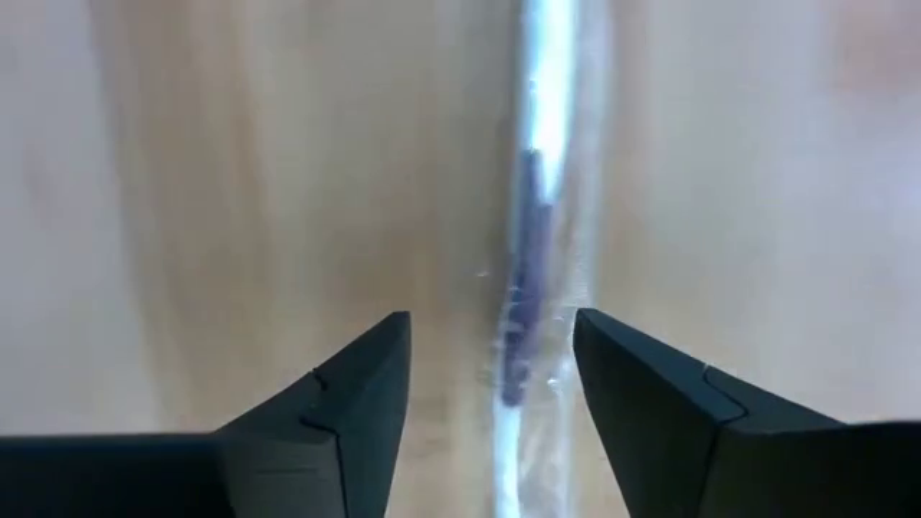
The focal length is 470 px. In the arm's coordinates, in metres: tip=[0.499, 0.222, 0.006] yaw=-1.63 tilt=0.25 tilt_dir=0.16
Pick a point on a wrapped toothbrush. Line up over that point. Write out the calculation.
Wrapped toothbrush: pixel (525, 274)
Going straight down, the gripper lands at: (503, 331)
Error right in the picture ≈ 0.005 m
Error up in the picture ≈ 0.013 m
Picture right, in the arm's axes = (cos(yaw), sin(yaw)) = (cos(-1.63), sin(-1.63)) = (-0.059, -0.998)
Picture up, in the arm's axes = (-sin(yaw), cos(yaw)) = (0.998, -0.059)
Move = error right × picture right + error up × picture up = 0.005 × (-0.059, -0.998) + 0.013 × (0.998, -0.059) = (0.013, -0.006) m
Target = tip + move = (0.499, 0.222) + (0.013, -0.006) = (0.512, 0.216) m
Length of the move = √(0.013² + (-0.006)²) = 0.014 m
Lined up already (within 0.02 m)? 0.014 < 0.02, so yes
